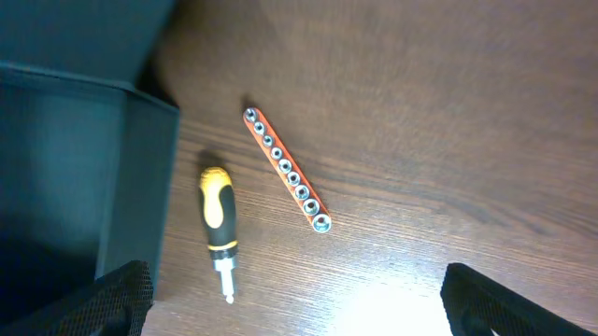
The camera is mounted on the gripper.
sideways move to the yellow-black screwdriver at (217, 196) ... 6.4 cm left
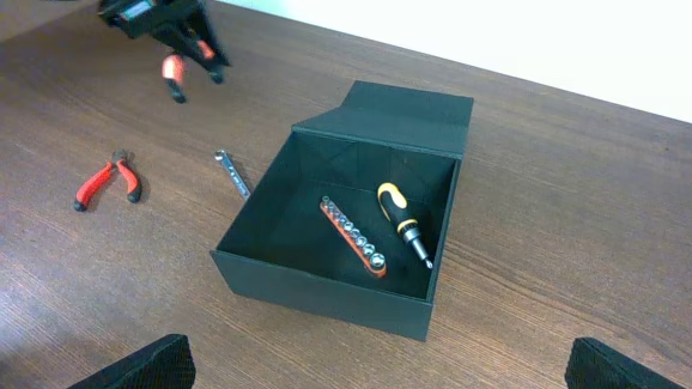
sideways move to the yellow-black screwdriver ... 1.2 cm right
